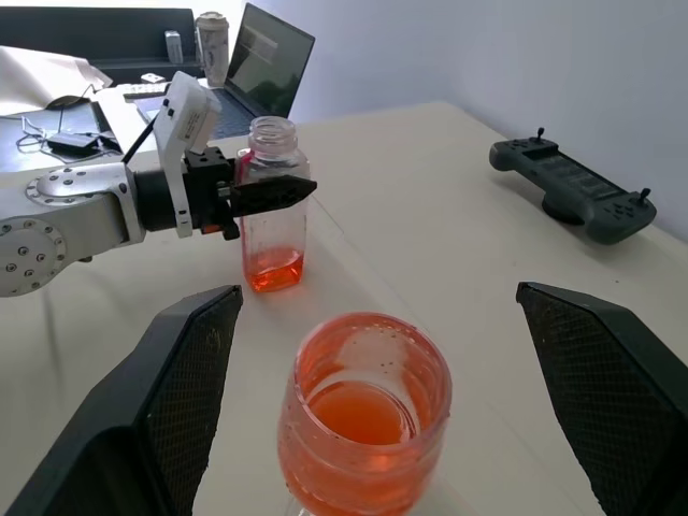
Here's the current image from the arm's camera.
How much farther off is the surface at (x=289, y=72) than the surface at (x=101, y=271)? 22.2 inches
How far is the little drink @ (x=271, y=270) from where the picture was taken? 15.5 inches
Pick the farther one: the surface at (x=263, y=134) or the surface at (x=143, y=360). the surface at (x=263, y=134)
